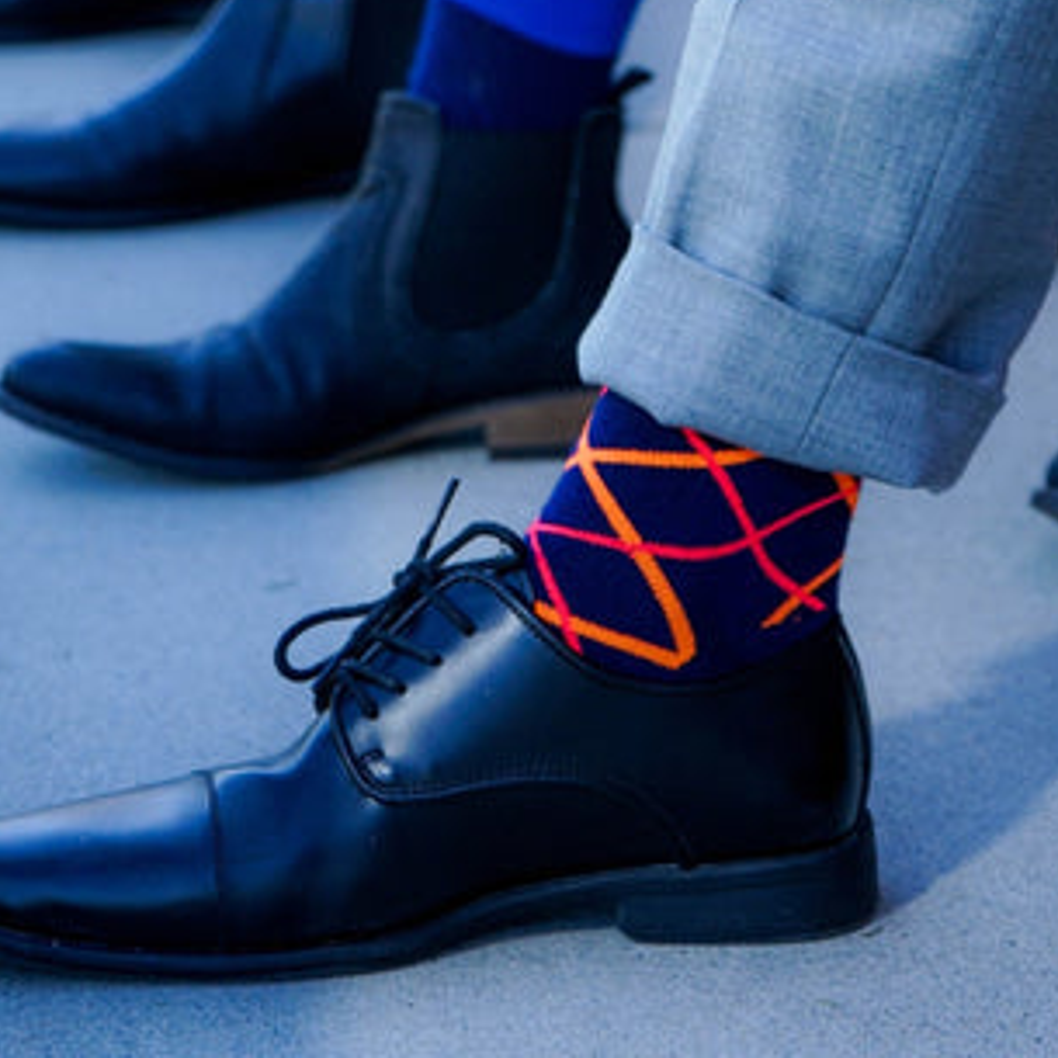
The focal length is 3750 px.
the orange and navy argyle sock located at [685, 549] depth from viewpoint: 114.7 cm
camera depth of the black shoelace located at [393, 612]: 119.9 cm
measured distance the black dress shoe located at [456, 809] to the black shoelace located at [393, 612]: 6.9 cm
